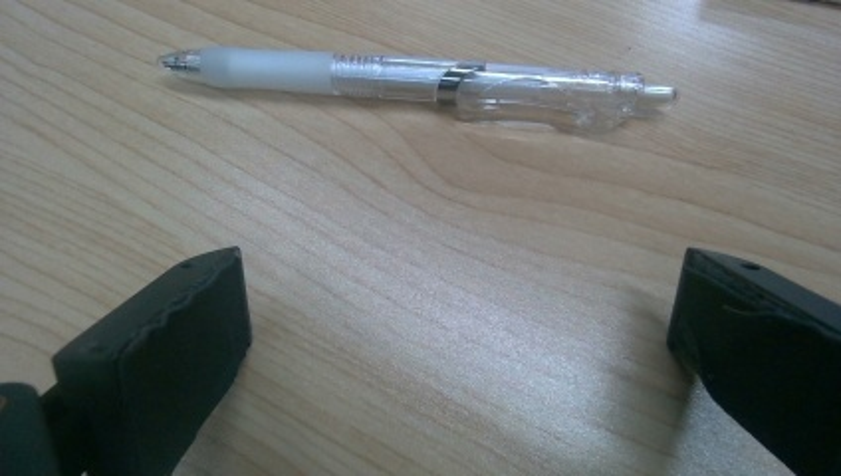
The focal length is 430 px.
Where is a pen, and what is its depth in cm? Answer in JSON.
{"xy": [498, 94], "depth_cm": 12.1}
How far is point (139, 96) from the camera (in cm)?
13.0
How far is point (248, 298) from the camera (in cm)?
10.2
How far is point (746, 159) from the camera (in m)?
0.119
